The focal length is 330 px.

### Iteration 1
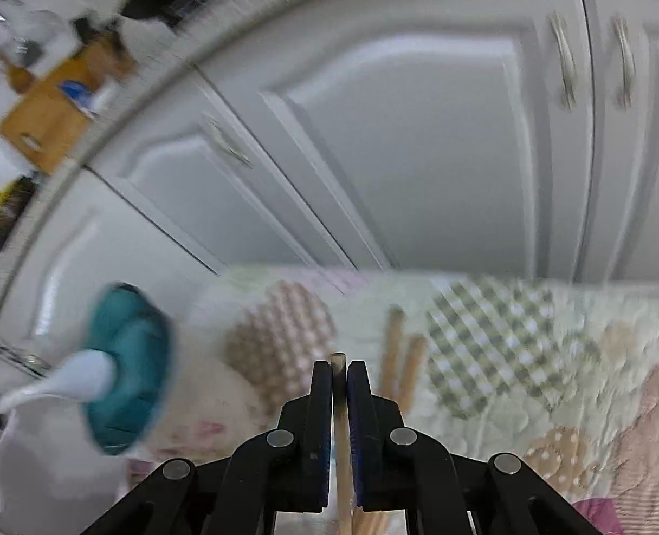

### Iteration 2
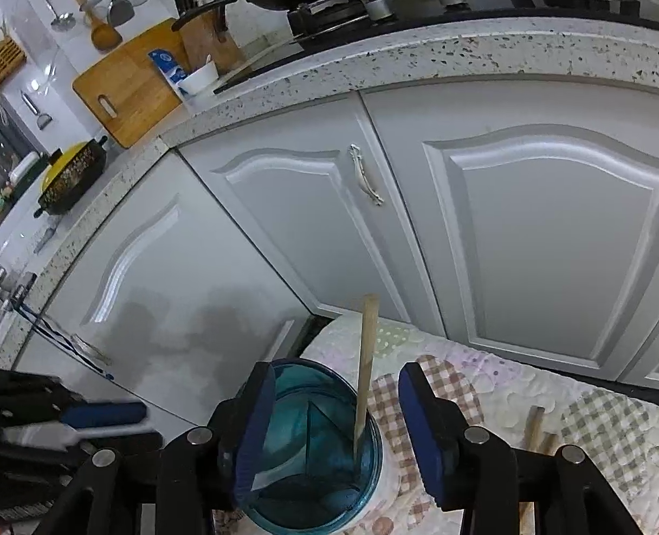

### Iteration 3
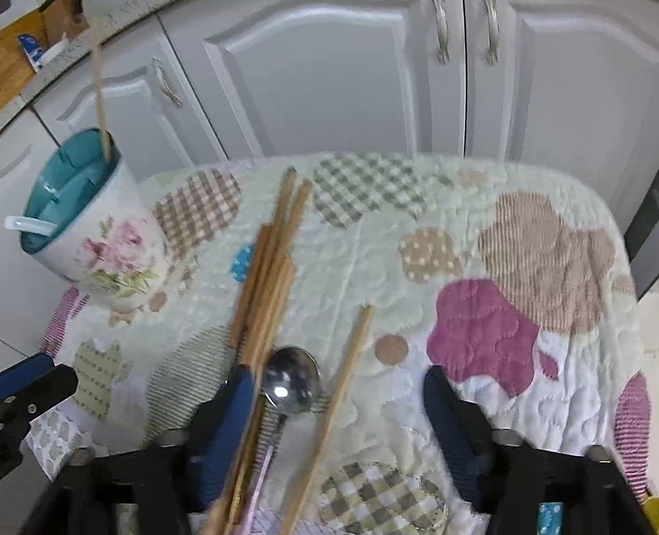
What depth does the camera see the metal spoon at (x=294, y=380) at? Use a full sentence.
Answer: Judging by eye, the metal spoon at (x=294, y=380) is 18.3 cm from the camera.
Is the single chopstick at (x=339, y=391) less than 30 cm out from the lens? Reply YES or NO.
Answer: YES
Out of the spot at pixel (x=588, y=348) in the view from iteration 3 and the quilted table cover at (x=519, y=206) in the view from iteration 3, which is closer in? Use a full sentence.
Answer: In the comparison between the spot at pixel (x=588, y=348) in the view from iteration 3 and the quilted table cover at (x=519, y=206) in the view from iteration 3, the closer to the camera is the spot at pixel (x=588, y=348) in the view from iteration 3.
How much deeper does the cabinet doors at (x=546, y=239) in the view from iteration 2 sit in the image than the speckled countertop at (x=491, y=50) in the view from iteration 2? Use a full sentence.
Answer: Relative to the camera, the cabinet doors at (x=546, y=239) in the view from iteration 2 is deeper than the speckled countertop at (x=491, y=50) in the view from iteration 2 by 16.0 cm.
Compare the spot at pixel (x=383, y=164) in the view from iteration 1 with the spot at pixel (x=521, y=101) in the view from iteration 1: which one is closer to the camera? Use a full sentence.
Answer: In the comparison between the spot at pixel (x=383, y=164) in the view from iteration 1 and the spot at pixel (x=521, y=101) in the view from iteration 1, the closer to the camera is the spot at pixel (x=521, y=101) in the view from iteration 1.
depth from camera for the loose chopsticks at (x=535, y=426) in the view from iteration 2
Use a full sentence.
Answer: Measured from the camera, the loose chopsticks at (x=535, y=426) in the view from iteration 2 is 23.1 cm away.
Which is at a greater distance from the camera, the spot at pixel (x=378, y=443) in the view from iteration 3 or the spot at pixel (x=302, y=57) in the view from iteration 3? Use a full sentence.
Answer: Of the spot at pixel (x=378, y=443) in the view from iteration 3 and the spot at pixel (x=302, y=57) in the view from iteration 3, the more remote from the camera is the spot at pixel (x=302, y=57) in the view from iteration 3.
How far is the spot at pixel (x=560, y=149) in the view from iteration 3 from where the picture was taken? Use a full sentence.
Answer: The spot at pixel (x=560, y=149) in the view from iteration 3 lies at roughly 46.0 cm from the camera.
